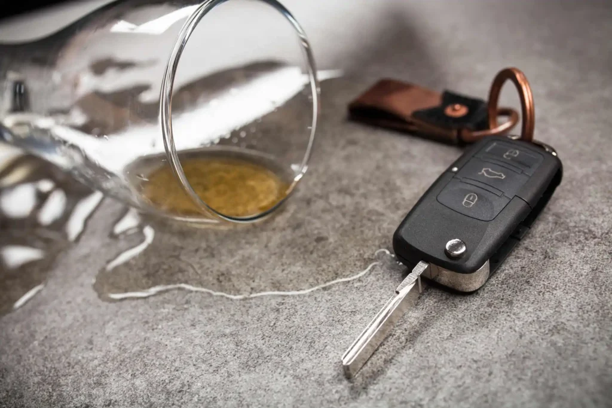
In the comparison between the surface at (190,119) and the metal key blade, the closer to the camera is the metal key blade.
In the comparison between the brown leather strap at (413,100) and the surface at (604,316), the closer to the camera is the surface at (604,316).
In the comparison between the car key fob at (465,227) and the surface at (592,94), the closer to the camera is the car key fob at (465,227).
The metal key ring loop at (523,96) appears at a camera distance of 37 cm.
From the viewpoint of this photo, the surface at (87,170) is 38 cm away.
